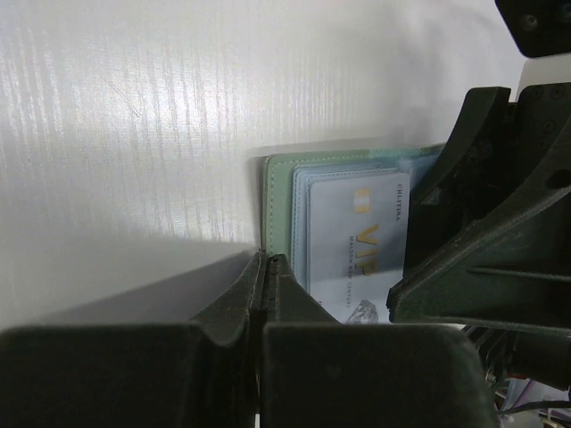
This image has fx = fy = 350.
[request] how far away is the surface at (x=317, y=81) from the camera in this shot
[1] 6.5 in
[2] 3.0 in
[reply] 1
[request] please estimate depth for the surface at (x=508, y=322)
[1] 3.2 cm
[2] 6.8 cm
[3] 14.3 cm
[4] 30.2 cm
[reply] 3
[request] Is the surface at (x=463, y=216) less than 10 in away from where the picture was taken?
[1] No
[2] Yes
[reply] 2
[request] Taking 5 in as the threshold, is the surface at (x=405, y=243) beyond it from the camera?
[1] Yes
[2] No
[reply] 1
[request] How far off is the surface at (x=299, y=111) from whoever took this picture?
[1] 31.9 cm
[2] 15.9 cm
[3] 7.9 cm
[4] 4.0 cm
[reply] 2
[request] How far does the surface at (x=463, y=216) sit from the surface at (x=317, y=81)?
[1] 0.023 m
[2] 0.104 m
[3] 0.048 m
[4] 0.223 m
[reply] 2
